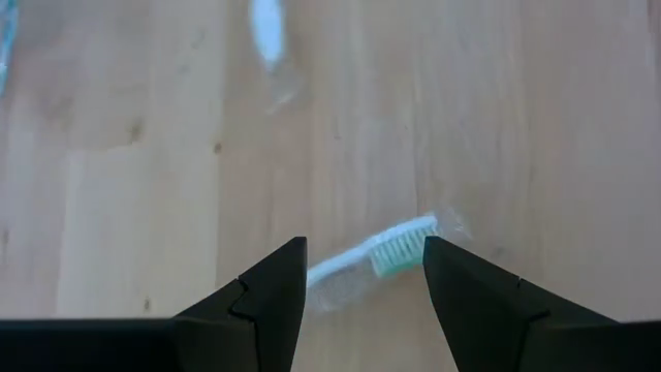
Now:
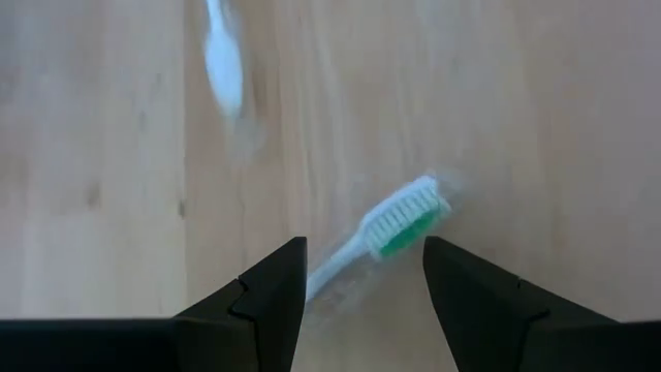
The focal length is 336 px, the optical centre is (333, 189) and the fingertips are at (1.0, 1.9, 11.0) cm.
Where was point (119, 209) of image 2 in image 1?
[159, 147]
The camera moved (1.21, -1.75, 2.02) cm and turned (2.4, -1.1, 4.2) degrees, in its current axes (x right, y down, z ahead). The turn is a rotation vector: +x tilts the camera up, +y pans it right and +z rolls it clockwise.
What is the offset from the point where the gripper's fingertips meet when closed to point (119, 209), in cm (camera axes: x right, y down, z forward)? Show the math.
In image 1: (159, 147)
Lens distortion: small
Corrected for the turn = (159, 147) rotated by (-2.4, 1.1, -4.2) degrees = (166, 174)
Shift in x = 166 - 119 = 47 px
Pixels from centre = 166 - 333 = -167 px
Depth = (focal length * move right - pixels from centre * move ahead) / shift = (336 * 1.21 - (-167) * 2.02) / 47 = (406.56 - (-337.34)) / 47 = 743.9 / 47 = 15.8 cm
Right of the camera = (x - centre x) * depth / focal length = (119 - 333) * 15.8 / 336 = -10.1 cm
Down from the camera = (y - centre y) * depth / focal length = (209 - 189) * 15.8 / 336 = 0.9 cm
Offset = (right, down, depth) - fingertips = (-10.1, 0.9, 15.8) - (1.0, 1.9, 11.0) = (-11.1, -1.0, 4.8) cm
Between the fingers? no
